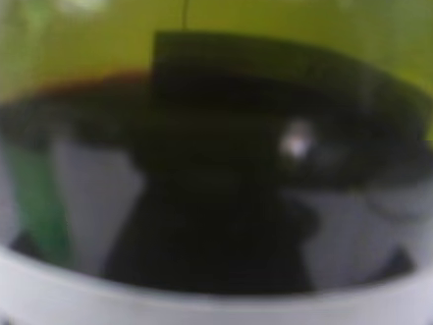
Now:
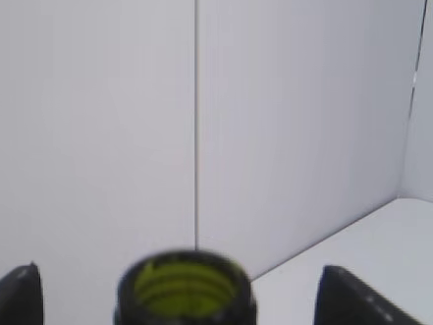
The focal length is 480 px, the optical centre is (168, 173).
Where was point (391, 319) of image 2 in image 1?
on the gripper
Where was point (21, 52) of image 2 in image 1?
out of view
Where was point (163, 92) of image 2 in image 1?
out of view
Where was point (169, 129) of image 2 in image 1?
out of view
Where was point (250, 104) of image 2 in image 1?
out of view
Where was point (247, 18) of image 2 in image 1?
out of view
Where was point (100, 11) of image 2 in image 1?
out of view
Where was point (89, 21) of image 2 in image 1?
out of view
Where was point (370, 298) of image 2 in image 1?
on the gripper
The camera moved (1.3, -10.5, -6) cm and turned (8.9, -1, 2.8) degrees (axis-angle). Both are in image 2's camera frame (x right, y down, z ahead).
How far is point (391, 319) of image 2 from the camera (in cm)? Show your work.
Same point in image 1: it moves with the camera, so can't triangulate
Depth by eye ≈ 9.0 cm
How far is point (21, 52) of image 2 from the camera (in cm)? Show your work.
Same point in image 1: out of view, so can't triangulate
Depth by eye ≈ 37.1 cm
